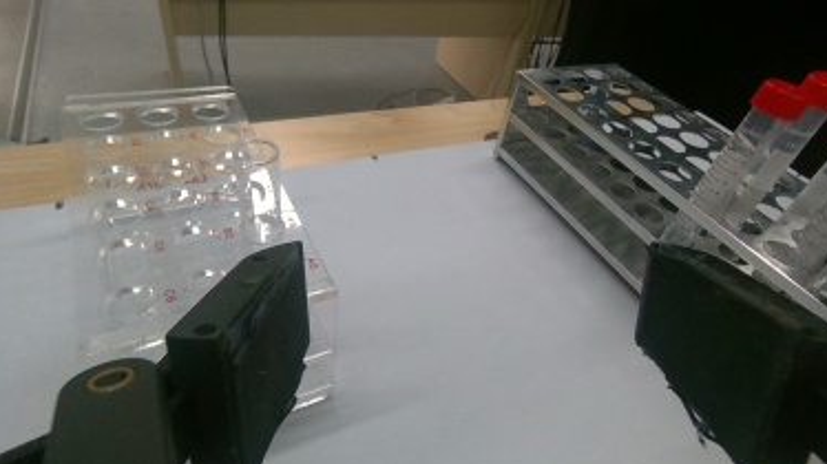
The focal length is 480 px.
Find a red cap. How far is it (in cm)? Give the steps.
Position in the image: (781, 100)
Edge pixels: (759, 89), (803, 109)
Apparent size = sqrt((803 - 759)**2 + (109 - 89)**2) = 48 px
Actual size ~ 2.0 cm
Distance = focal length * actual size / apparent size = 480 * 2.0 / 48 = 20.0 cm
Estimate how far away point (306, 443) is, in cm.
20.0
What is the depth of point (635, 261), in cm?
29.2
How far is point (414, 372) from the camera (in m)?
0.234
